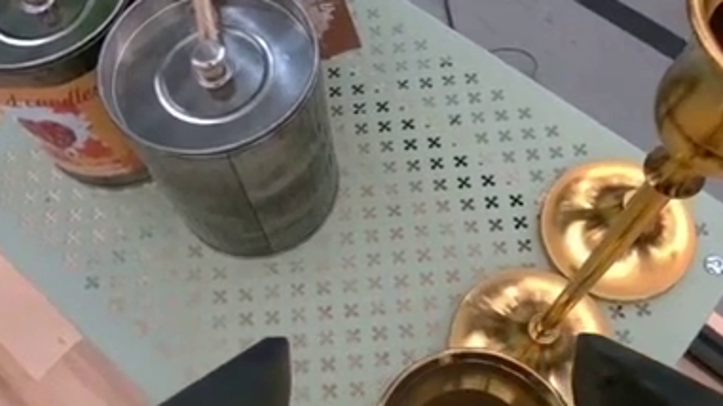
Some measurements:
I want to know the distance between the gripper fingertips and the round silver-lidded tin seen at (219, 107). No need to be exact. Approximately 5 in
